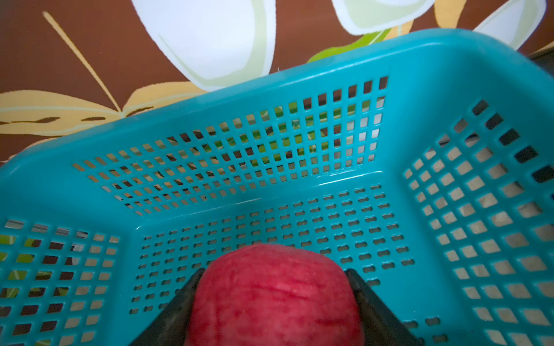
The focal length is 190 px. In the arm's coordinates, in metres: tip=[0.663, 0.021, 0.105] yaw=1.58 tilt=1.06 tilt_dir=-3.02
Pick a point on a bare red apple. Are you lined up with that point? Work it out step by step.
Bare red apple: pixel (273, 306)
Where the gripper would land if it went straight down: (275, 280)
Offset right in the image ≈ 0.007 m
Offset up in the image ≈ -0.010 m
Image right, in the arm's axes = (cos(yaw), sin(yaw)) = (cos(1.58), sin(1.58)) = (-0.009, 1.000)
Image up, in the arm's axes = (-sin(yaw), cos(yaw)) = (-1.000, -0.009)
Move = offset right · image right + offset up · image up = 0.007 · (-0.009, 1.000) + (-0.010) · (-1.000, -0.009) = (0.010, 0.007) m
New position = tip + move = (0.663, 0.021) + (0.010, 0.007) = (0.673, 0.028) m
Distance to move = √(0.010² + 0.007²) = 0.012 m
Lined up (within 0.02 m)? 0.012 < 0.02, so yes
